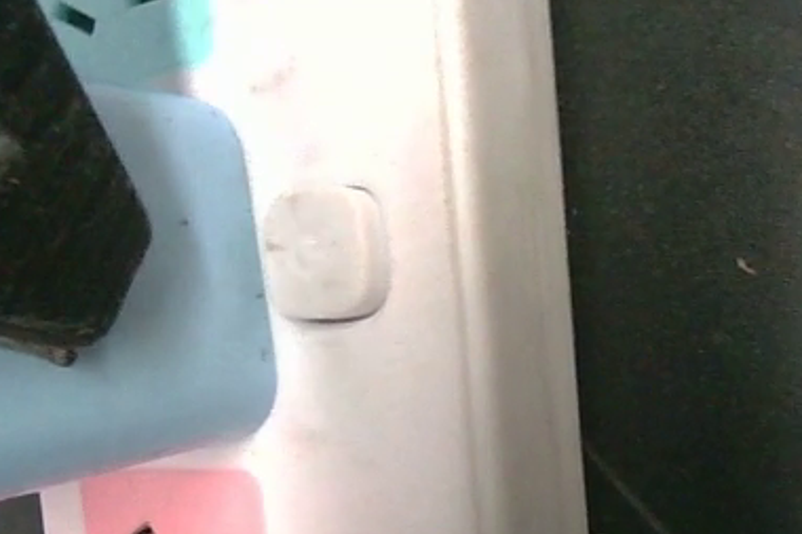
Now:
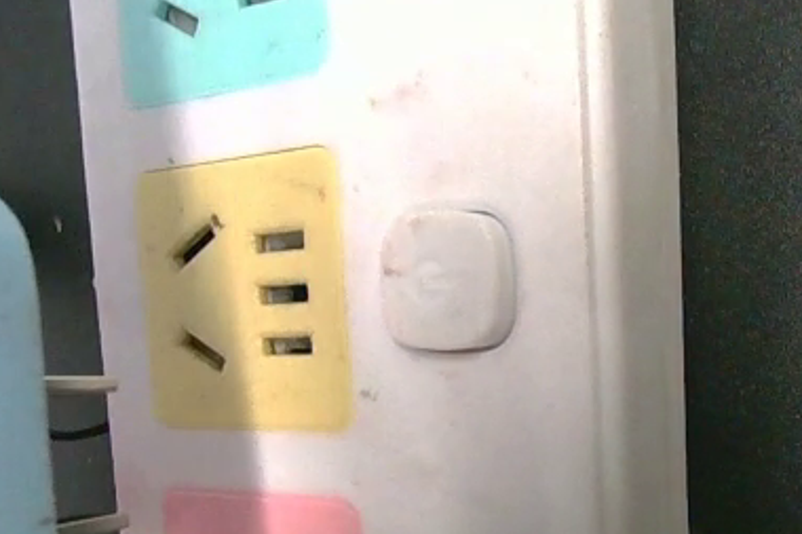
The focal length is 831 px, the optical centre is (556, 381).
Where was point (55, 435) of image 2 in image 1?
hidden
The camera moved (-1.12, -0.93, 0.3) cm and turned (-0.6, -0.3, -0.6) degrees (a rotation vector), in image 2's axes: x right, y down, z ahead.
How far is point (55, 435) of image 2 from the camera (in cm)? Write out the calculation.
Same point in image 1: hidden, so can't triangulate
Depth ~ 16.4 cm
